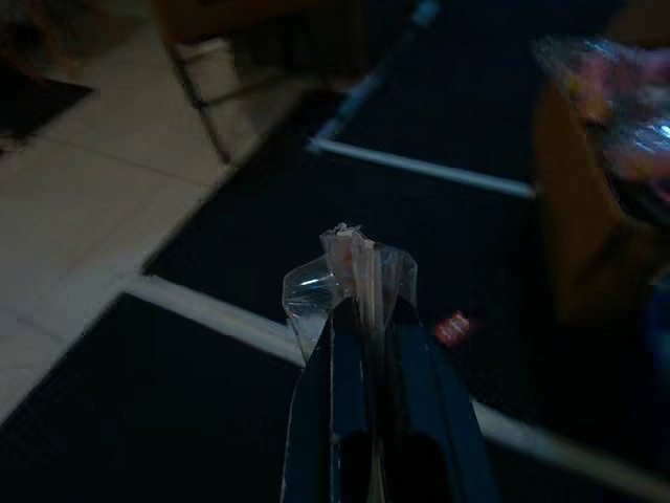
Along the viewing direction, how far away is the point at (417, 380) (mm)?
74
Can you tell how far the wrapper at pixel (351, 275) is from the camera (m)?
0.10
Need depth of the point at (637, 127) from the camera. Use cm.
67
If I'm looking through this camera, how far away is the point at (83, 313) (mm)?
1053
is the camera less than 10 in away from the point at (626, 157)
no
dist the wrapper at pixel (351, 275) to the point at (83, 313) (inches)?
45
